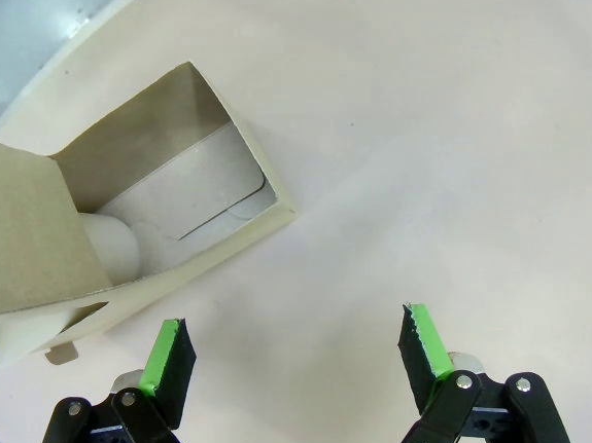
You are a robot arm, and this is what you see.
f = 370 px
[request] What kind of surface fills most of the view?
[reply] It is a plain, pale, off-white surface.
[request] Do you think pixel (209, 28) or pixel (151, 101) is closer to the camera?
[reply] pixel (151, 101)
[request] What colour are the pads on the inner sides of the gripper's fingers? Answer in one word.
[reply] Green
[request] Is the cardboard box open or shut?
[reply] It is open.
